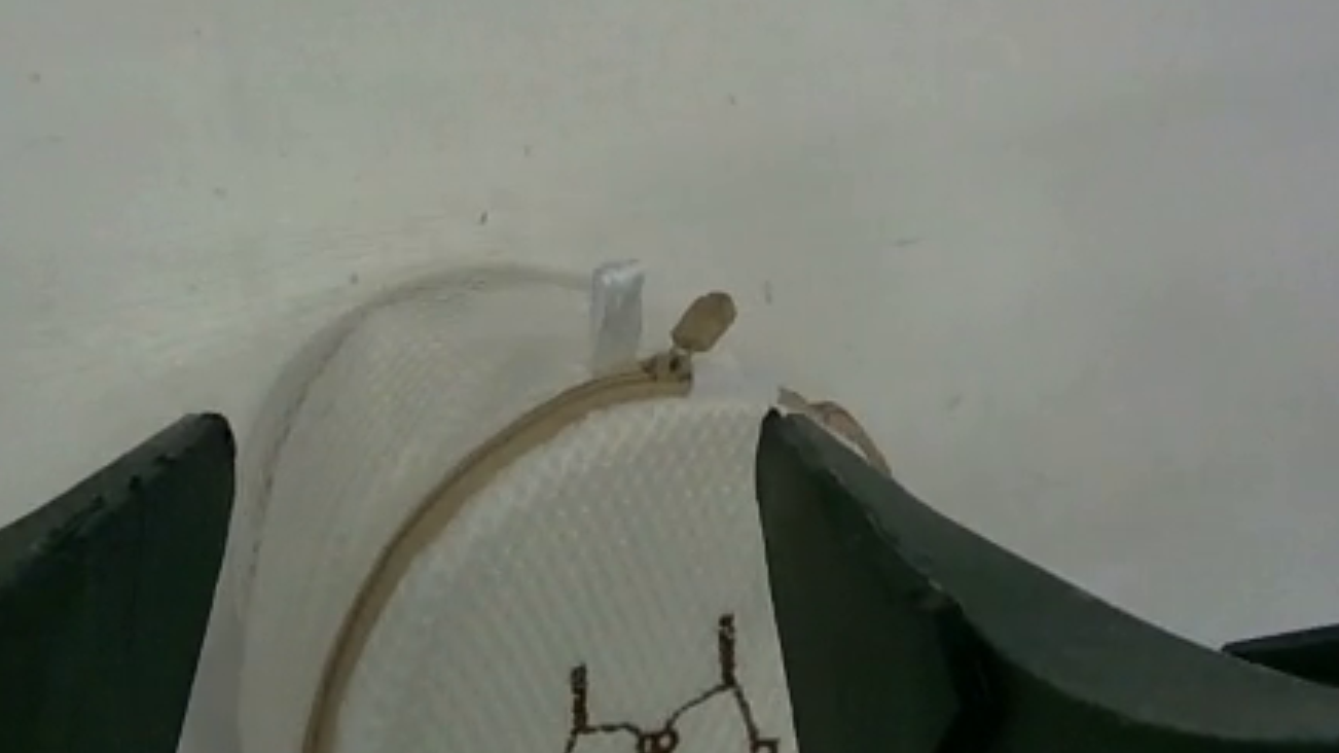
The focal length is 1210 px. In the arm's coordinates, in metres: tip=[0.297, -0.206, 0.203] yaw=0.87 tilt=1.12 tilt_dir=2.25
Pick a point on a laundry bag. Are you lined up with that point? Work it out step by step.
Laundry bag: pixel (519, 745)
Spot straight below the gripper: (320, 469)
Offset right in the image ≈ 0.037 m
Offset up in the image ≈ -0.054 m
Image right, in the arm's axes = (cos(yaw), sin(yaw)) = (cos(0.87), sin(0.87)) = (0.645, 0.764)
Image up, in the arm's axes = (-sin(yaw), cos(yaw)) = (-0.764, 0.645)
Move = offset right × image right + offset up × image up = 0.037 × (0.645, 0.764) + (-0.054) × (-0.764, 0.645) = (0.065, -0.007) m
Target = tip + move = (0.297, -0.206) + (0.065, -0.007) = (0.362, -0.213) m
Length of the move = √(0.065² + (-0.007)²) = 0.065 m
Lined up (within 0.02 m)? 0.065 ≥ 0.02, so no
